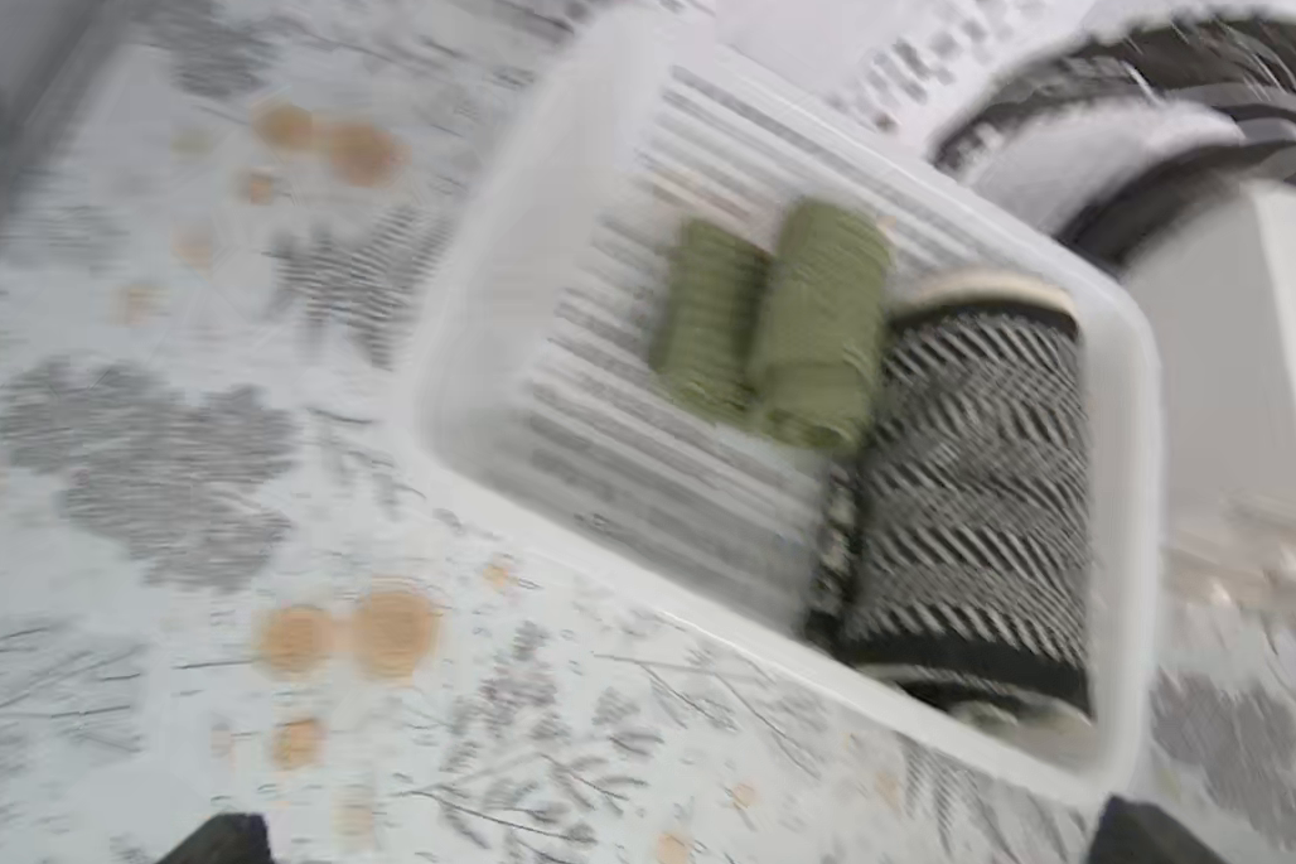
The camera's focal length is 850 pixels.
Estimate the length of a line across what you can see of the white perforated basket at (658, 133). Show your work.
True span ≈ 35.7 cm
Edges: (463, 216), (1158, 553)
Apparent span = √((1158 - 463)² + (553 - 216)²) = 772 px
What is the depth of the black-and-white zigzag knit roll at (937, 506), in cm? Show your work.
True span ≈ 12.6 cm
Edges: (826, 507), (1087, 505)
Apparent span = √((1087 - 826)² + (507 - 505)²) = 261 px
Depth = focal length × true span / apparent span = 850 × 12.6 / 261 = 41.0 cm
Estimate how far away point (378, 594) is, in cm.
38.8
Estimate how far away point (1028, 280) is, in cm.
45.9
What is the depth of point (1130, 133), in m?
0.580
